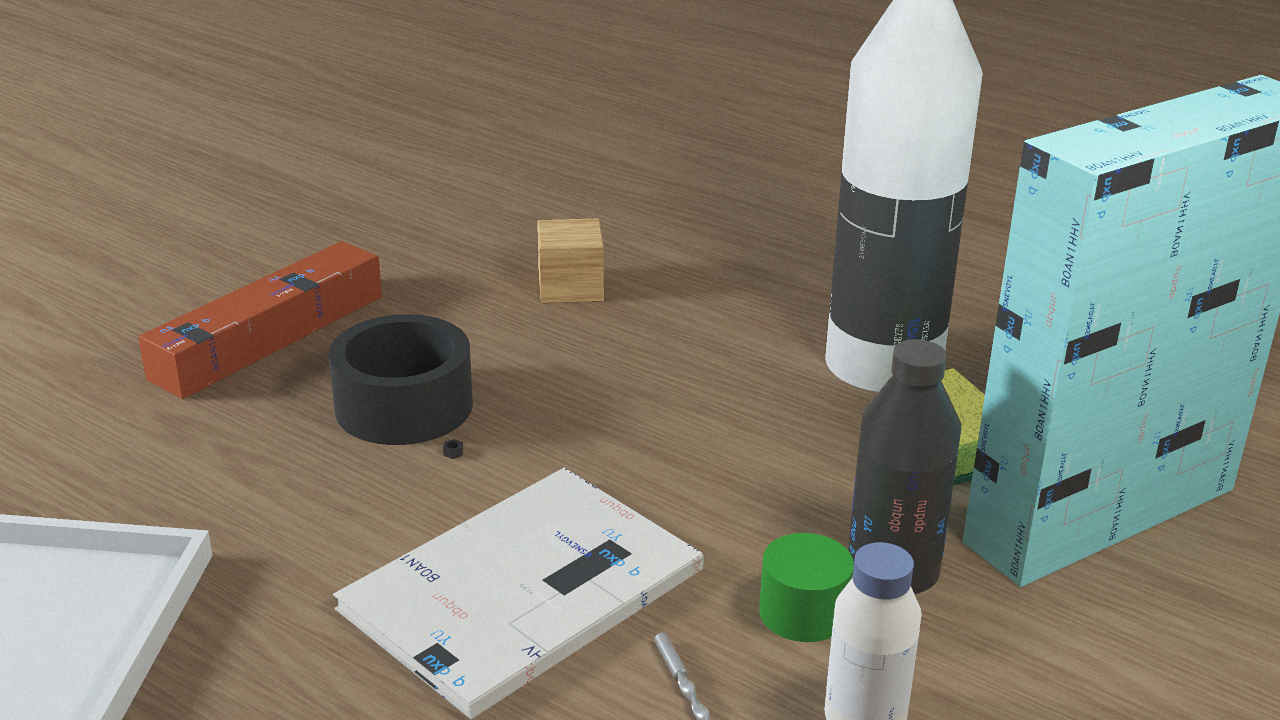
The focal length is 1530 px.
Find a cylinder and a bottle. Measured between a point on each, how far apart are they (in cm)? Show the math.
Cylinder: at (803, 585), depth: about 87.0 cm
Bottle: at (908, 462), depth: about 87.2 cm
Difference across the image: about 9.2 cm
Depth difference = 87.2 - 87.0 = 0.2 cm
Straight-line distance = sqrt(difference across the image^2 + depth difference^2) = sqrt(9.2^2 + 0.2^2) = 9.2 cm
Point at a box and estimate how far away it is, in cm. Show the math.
Pixel: (1128, 326)
Edge pixels: (1102, 549), (1171, 100)
Span in pixels = sqrt((1171 - 1102)^2 + (549 - 100)^2) = 454 px
True span: about 28.2 cm
Distance from the camera = focal length * true span / span in pixels = 1530 * 28.2 / 454 = 95.0 cm
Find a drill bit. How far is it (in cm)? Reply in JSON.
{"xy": [680, 675], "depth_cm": 85.2}
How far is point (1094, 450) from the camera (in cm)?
90.5
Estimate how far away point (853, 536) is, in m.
0.927
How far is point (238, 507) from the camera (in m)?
0.990
